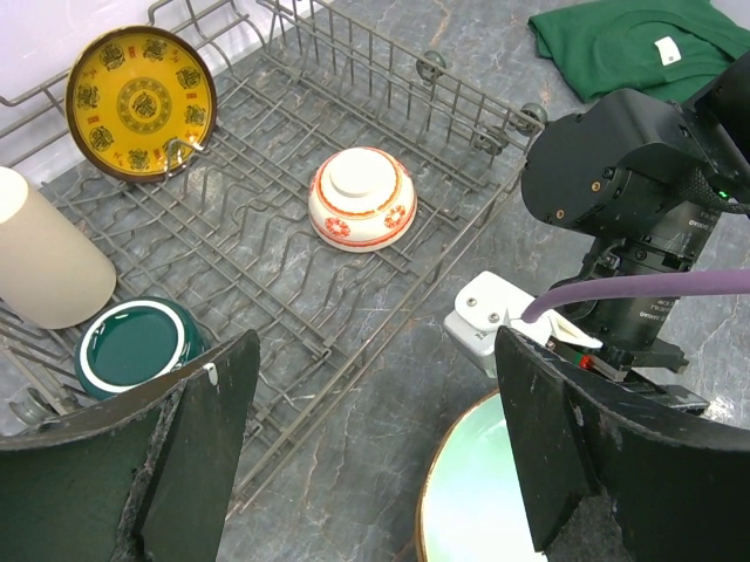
Prompt: Which way, left or right, should the tall beige cup be pushed, as seen from the camera, to bring it to the middle of the picture?
Response: right

Prompt: Between the tall beige cup and the white tag @ (x=668, y=47), which would max() with key set to pixel x return, the white tag @ (x=668, y=47) or the tall beige cup?
Response: the white tag

Prompt: Suppose the lens is sharp at the distance of the tall beige cup. Is the white tag @ (x=668, y=47) blurry from being behind the focus or in front of the focus?
Response: behind the focus

